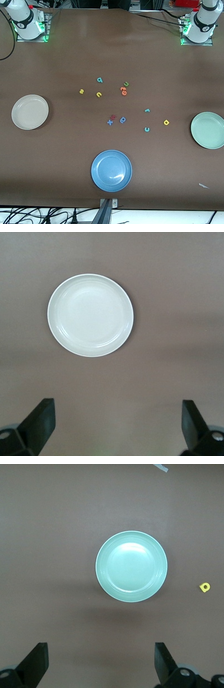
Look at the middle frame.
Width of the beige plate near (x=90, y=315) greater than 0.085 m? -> Yes
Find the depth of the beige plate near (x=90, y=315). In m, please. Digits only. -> 0.525
